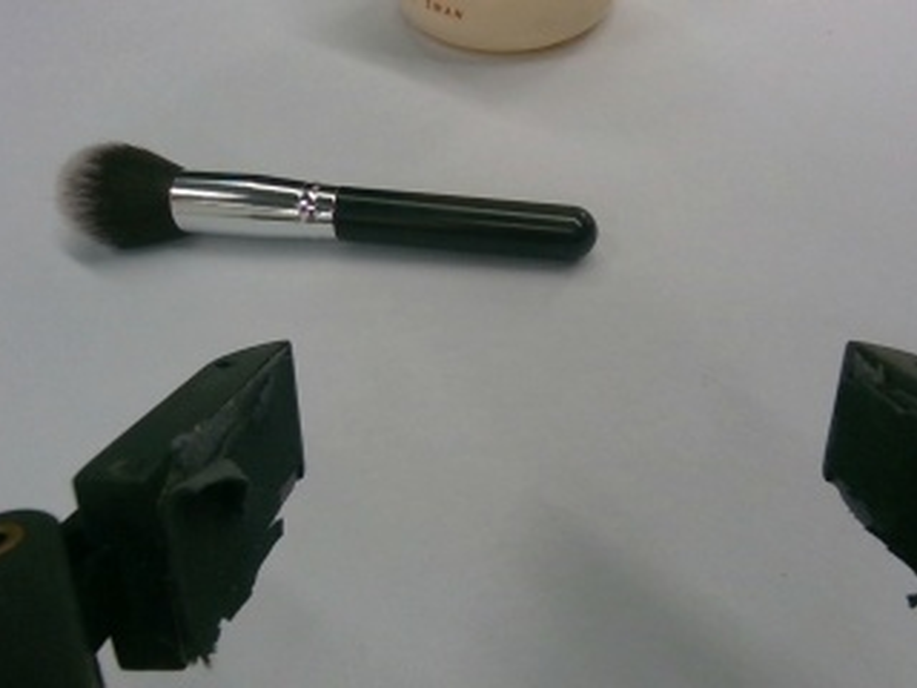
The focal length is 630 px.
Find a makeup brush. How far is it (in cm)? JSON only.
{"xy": [138, 202], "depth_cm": 18.9}
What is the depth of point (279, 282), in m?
0.192
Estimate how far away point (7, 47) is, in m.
0.276
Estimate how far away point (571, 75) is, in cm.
25.7
